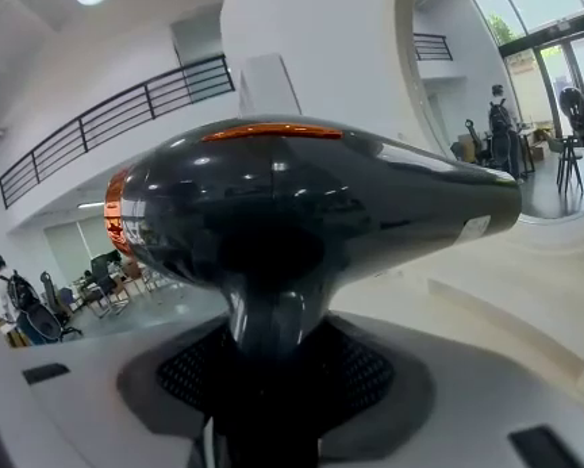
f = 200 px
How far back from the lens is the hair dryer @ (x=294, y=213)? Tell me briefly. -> The depth is 0.069m.
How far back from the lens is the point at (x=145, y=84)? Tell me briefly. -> The depth is 2.499m.
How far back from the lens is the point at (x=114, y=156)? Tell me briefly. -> The depth is 2.612m.
